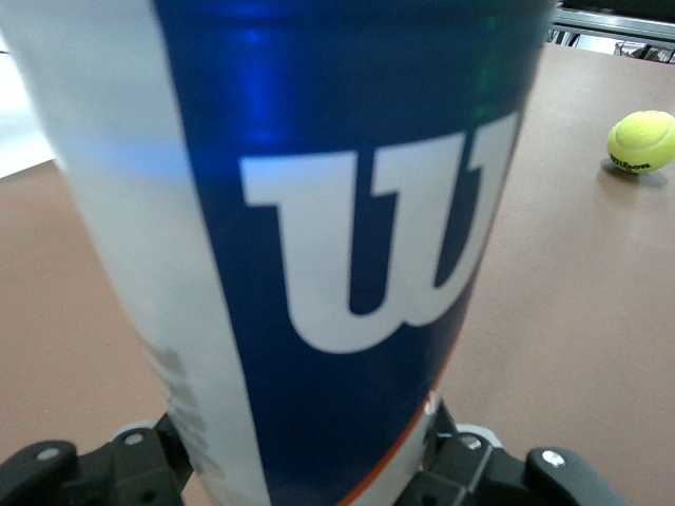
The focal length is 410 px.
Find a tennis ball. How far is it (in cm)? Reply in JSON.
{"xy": [640, 142], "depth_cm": 43.2}
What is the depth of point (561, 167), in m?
0.469
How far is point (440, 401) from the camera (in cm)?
14.0
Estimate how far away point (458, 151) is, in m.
0.072
